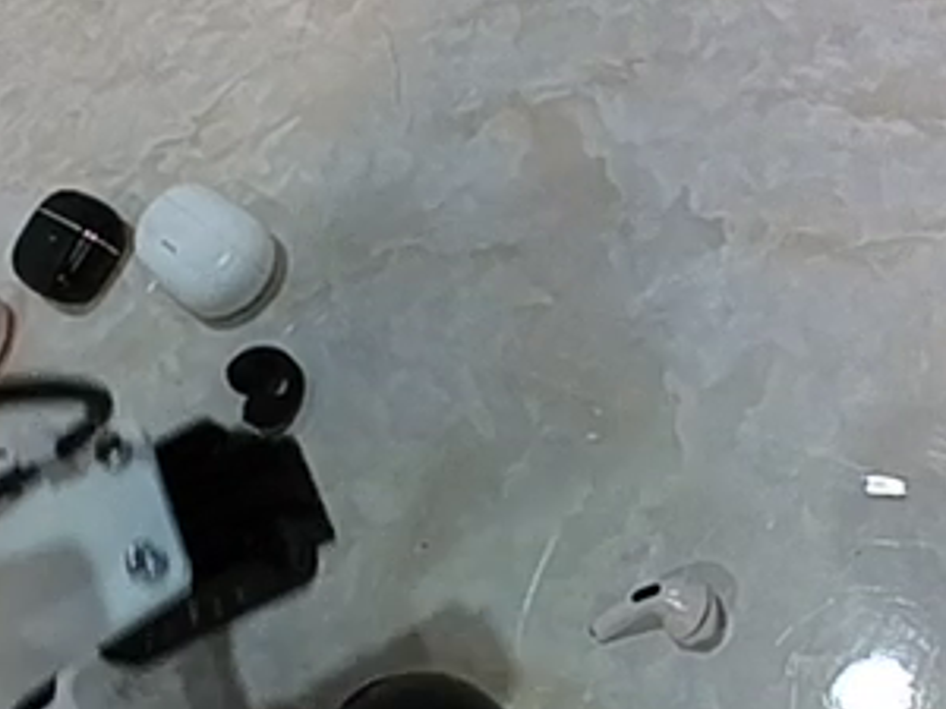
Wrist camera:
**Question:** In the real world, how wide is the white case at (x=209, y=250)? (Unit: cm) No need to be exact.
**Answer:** 4 cm

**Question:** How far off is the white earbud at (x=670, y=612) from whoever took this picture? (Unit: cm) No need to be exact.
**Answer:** 25 cm

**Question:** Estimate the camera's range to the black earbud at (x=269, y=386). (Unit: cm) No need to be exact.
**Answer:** 34 cm

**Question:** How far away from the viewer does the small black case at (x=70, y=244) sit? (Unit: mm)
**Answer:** 405 mm

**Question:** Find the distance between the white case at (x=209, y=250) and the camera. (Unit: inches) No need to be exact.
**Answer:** 14 in

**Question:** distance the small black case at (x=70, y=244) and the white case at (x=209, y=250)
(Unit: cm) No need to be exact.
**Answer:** 8 cm

